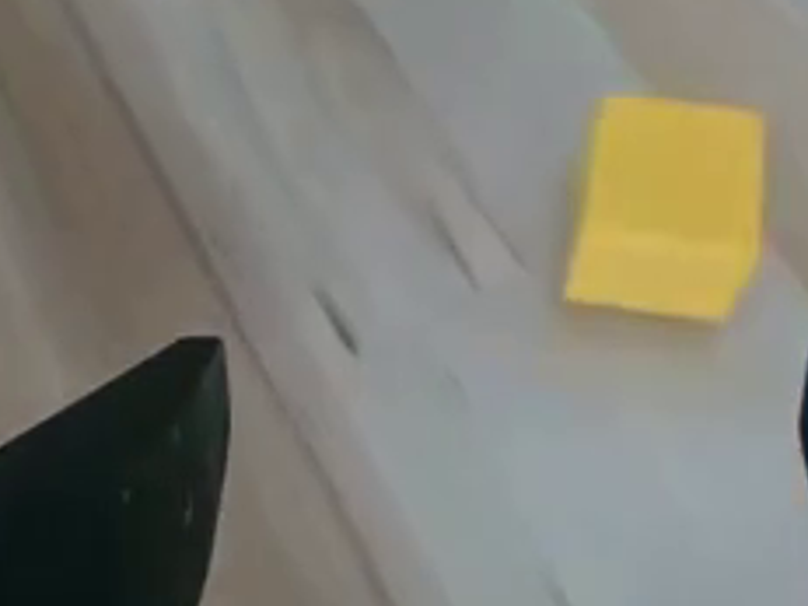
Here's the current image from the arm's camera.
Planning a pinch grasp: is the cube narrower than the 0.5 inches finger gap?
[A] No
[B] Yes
A

